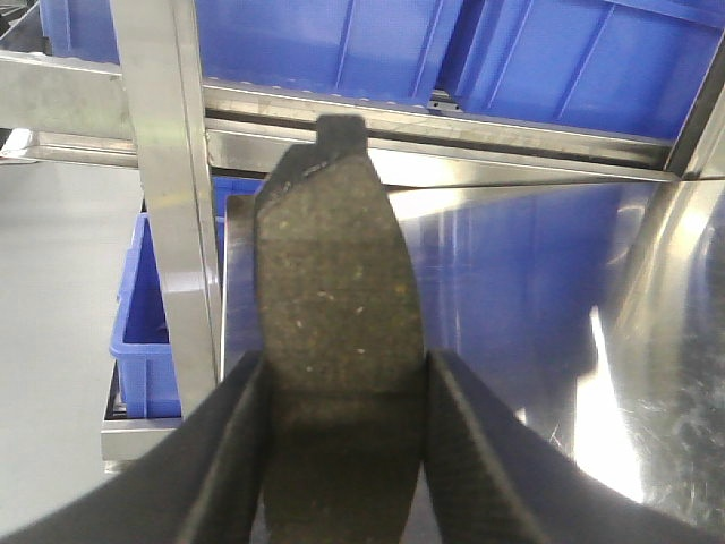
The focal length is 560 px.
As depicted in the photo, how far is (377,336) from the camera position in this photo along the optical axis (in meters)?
0.11

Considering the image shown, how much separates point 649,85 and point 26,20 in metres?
0.73

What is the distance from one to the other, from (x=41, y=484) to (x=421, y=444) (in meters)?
1.29

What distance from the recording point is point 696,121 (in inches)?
26.33

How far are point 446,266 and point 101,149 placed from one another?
0.38 m

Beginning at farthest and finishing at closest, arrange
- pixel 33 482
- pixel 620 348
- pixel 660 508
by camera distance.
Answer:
pixel 33 482
pixel 620 348
pixel 660 508

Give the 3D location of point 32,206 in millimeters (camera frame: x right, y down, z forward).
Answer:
(-1124, -146, 1991)

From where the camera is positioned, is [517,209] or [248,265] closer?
[248,265]

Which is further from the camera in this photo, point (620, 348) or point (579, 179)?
point (579, 179)

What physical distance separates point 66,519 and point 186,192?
1.704 ft

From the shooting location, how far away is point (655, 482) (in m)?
0.33

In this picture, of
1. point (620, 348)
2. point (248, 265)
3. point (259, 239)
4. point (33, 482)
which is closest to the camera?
point (259, 239)

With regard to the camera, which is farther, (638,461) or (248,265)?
(248,265)

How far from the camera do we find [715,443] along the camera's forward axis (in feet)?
1.17

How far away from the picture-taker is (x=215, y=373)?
0.69 m

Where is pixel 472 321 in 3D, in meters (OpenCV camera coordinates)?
(0.098, 0.058, 0.442)

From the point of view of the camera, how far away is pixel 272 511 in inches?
4.60

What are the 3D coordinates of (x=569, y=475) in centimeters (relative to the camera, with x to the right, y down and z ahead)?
(2.9, 3.0, 7.4)

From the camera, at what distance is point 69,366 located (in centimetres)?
140.7

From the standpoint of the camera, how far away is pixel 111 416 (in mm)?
857

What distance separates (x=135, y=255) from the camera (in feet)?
3.12

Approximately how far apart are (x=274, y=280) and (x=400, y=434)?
41mm

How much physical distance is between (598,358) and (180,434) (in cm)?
39.5
